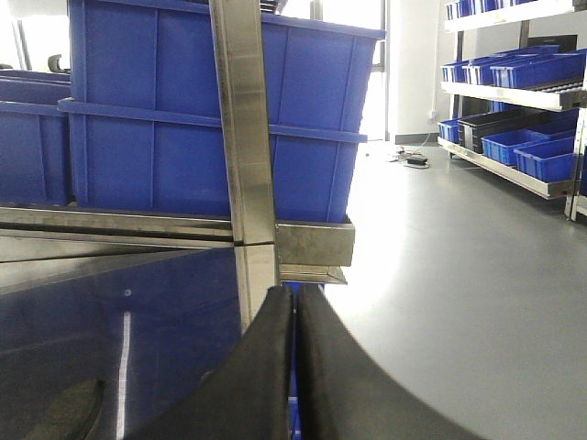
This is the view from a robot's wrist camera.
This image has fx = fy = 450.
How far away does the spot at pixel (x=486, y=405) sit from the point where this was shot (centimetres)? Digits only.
147.3
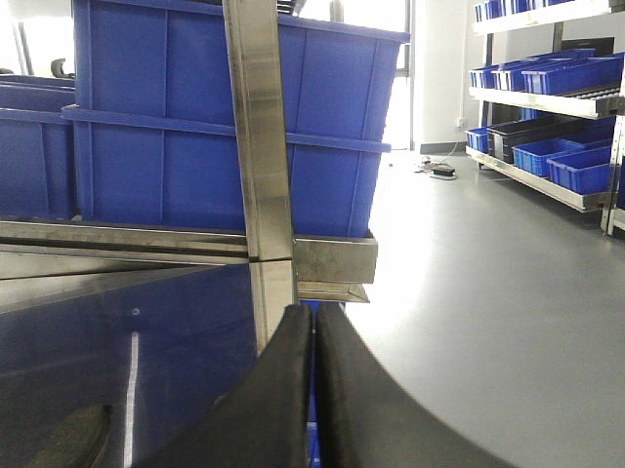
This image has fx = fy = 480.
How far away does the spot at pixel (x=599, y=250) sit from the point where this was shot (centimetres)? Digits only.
270.9
